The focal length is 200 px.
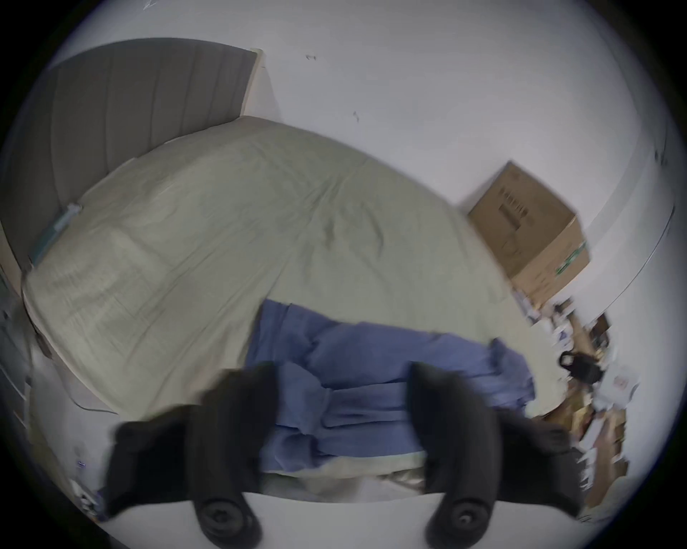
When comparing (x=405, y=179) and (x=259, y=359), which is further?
(x=405, y=179)

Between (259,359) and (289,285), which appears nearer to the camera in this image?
(259,359)

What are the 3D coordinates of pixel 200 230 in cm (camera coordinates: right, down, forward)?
(-21.9, -6.8, 25.6)

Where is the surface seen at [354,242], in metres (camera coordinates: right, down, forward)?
(0.020, -0.063, 0.392)

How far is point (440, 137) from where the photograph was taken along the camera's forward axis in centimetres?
85.8

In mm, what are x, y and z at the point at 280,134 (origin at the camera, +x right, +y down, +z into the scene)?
(-262, -584, 685)

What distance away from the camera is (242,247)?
273 millimetres

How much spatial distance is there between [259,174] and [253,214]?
0.17m

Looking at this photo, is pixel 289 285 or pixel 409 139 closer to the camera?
pixel 289 285

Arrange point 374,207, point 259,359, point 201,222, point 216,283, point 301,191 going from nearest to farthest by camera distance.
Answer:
1. point 259,359
2. point 216,283
3. point 201,222
4. point 301,191
5. point 374,207

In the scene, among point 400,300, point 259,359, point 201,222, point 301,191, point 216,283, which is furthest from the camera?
point 301,191

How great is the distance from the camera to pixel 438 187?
3.555 ft

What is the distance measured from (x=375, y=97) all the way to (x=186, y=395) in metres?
1.21

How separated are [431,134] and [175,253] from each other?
1.20 m

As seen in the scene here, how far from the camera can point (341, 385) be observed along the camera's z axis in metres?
0.21

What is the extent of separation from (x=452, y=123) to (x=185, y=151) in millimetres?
1194

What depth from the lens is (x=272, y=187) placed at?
1.315 feet

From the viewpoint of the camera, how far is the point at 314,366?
20.8cm

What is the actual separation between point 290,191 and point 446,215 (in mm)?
753

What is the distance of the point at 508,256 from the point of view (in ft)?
2.70

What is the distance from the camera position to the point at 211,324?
190mm

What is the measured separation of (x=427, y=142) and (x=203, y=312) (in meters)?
1.20

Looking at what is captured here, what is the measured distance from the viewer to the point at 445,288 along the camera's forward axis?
44.0cm
